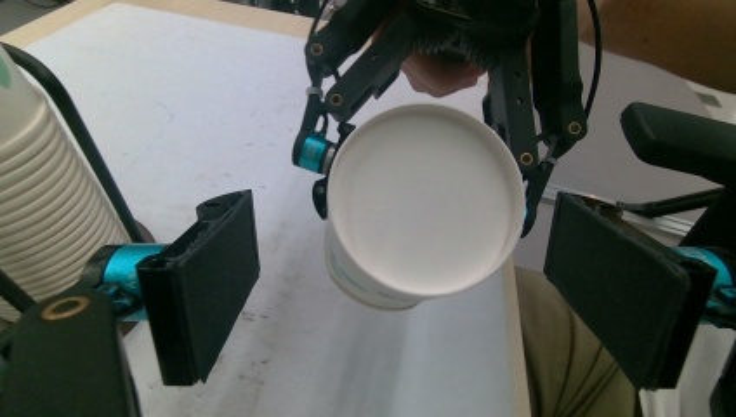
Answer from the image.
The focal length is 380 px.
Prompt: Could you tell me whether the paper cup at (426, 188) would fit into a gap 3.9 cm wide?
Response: No.

